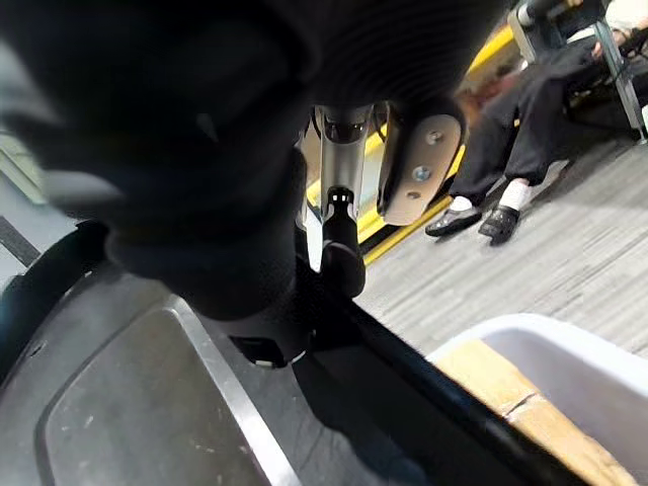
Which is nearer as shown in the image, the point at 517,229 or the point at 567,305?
the point at 567,305

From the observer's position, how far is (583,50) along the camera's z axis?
991 mm

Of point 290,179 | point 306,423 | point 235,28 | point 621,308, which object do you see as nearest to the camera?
point 235,28

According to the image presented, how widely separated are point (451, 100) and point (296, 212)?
4.5cm

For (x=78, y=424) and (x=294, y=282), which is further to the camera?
(x=78, y=424)

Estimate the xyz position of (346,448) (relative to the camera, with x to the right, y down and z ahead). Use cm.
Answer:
(1.1, 6.6, 10.4)

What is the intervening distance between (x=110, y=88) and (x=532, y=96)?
4.563 ft

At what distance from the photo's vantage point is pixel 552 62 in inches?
40.63

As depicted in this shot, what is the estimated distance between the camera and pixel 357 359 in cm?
8.0

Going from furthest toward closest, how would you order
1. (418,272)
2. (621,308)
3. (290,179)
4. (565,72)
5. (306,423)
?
(418,272)
(565,72)
(621,308)
(306,423)
(290,179)

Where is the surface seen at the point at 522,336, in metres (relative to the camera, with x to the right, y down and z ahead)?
(0.164, 0.066, 0.243)

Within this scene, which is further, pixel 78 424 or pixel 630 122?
pixel 630 122

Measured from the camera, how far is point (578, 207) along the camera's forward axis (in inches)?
40.21

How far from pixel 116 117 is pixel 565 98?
1.463 m

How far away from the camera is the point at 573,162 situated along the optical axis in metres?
1.247

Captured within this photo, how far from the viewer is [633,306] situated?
66.3cm

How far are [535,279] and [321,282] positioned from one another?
3.436ft

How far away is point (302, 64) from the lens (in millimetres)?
49

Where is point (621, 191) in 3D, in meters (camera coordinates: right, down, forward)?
(0.948, -0.191, 0.941)

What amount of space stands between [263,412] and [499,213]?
125.3 centimetres

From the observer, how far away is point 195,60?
42 mm

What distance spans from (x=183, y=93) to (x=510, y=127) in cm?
146.3

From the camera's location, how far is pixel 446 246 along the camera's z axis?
142.2 cm
